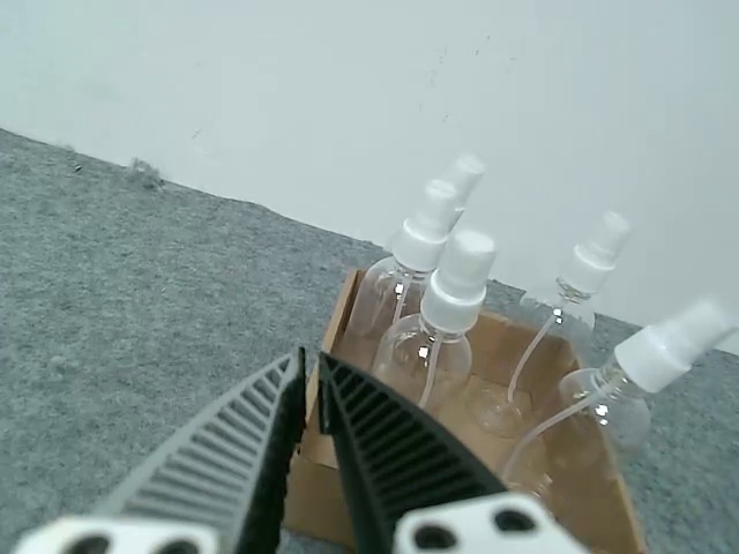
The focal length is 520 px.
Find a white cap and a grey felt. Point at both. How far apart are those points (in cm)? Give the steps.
White cap: pixel (658, 354), depth ≈ 21.1 cm
Grey felt: pixel (147, 293), depth ≈ 32.9 cm
Gap across the image ≈ 25.7 cm
Depth gap = 32.9 - 21.1 = 11.8 cm
Total distance = √(gap across the image² + depth gap²) = √(25.7² + 11.8²) = 28.3 cm
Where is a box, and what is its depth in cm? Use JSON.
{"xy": [598, 514], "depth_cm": 25.6}
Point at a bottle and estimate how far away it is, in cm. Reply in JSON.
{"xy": [555, 308], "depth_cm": 32.4}
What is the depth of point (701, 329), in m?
0.199
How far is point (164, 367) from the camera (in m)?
0.287
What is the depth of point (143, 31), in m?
0.433
